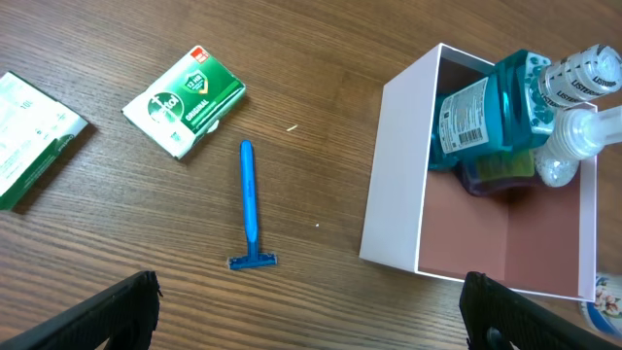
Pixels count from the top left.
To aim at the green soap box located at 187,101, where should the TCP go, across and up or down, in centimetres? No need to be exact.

Roughly 10 centimetres to the left and 1 centimetre up.

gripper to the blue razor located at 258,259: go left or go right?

Easy: left.

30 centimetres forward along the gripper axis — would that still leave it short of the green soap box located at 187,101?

no

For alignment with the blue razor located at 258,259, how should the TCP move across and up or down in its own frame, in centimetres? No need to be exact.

Aligning the claw with the blue razor located at 258,259 in gripper coordinates takes 5 centimetres to the left and 12 centimetres down.

